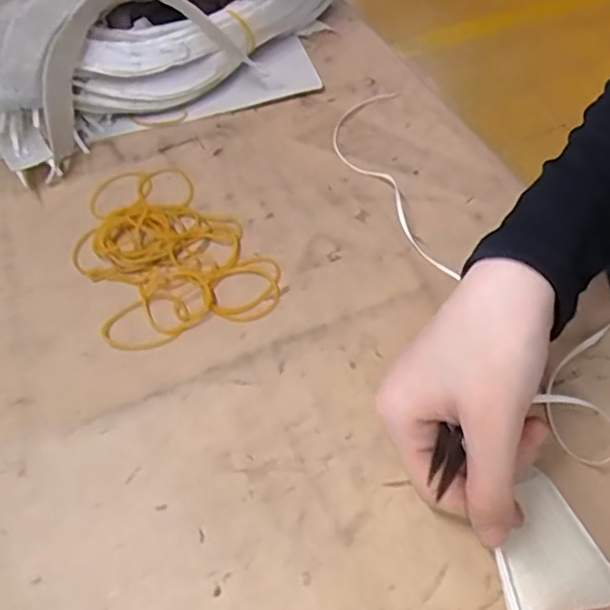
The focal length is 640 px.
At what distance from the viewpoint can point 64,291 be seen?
0.409m

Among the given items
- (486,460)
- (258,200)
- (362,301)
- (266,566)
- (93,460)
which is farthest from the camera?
(258,200)

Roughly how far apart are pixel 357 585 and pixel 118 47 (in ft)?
1.314

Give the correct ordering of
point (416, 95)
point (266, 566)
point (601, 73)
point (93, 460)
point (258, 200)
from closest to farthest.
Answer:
point (266, 566), point (93, 460), point (258, 200), point (416, 95), point (601, 73)

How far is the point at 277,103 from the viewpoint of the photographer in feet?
1.622

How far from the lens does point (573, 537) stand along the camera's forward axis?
0.282 meters

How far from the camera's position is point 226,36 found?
503 mm

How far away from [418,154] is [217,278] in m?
0.169

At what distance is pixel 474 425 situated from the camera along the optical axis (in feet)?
0.850

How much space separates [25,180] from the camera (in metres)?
0.451

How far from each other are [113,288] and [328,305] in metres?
0.132

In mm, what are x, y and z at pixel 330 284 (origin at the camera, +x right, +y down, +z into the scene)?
(16, -13, 385)

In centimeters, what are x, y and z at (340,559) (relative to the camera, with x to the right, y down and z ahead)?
(1.7, 11.1, 29.1)

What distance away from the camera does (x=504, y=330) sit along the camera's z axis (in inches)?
10.24

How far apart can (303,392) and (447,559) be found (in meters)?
0.107

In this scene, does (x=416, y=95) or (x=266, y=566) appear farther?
(x=416, y=95)

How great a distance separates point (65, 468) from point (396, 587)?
0.167 m

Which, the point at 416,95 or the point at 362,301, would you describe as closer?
the point at 362,301

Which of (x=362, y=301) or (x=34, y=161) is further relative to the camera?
(x=34, y=161)

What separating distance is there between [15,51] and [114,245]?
6.01 inches

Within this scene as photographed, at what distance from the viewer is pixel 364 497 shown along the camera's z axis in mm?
307

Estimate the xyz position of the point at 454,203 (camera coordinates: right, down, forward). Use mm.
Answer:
(99, -67, 412)

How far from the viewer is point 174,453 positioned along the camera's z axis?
0.332 meters
